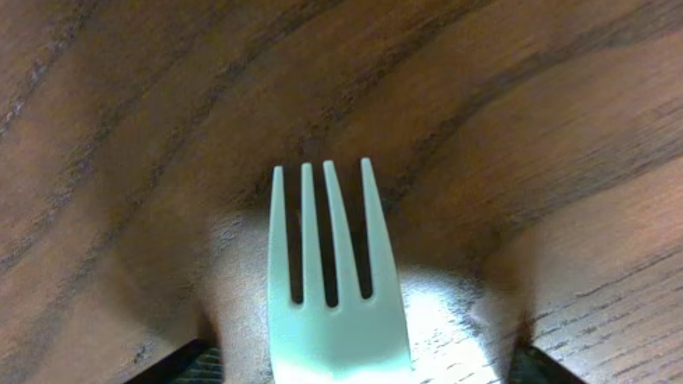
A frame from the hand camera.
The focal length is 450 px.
Looking through the camera, the fork seen at (338, 348) is about 79 millimetres away.
From the lens, the surface at (45, 158) is about 83 millimetres away.
The 3D distance between the fork seen at (338, 348) and the surface at (105, 268) comes to 49 millimetres.
The surface at (60, 52) has a depth from the camera of 77 millimetres.
